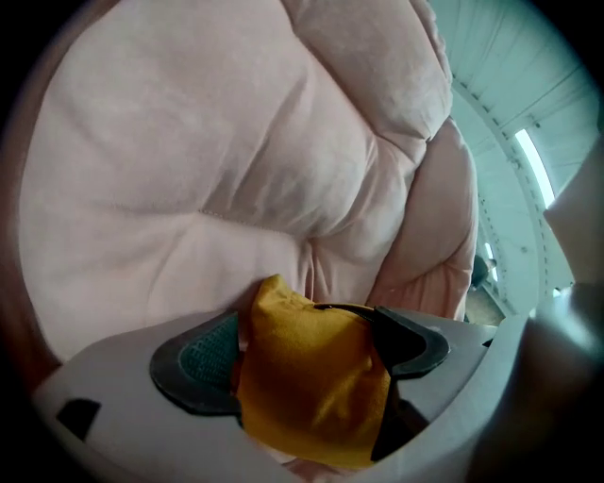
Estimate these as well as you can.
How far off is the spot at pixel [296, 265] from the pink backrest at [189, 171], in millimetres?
117 millimetres
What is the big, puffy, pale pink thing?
It looks like a padded cushion, perhaps on a chair.
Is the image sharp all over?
No, it's soft, and blurry at the right edge.
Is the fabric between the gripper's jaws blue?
No, the fabric between the jaws is mustard yellow.
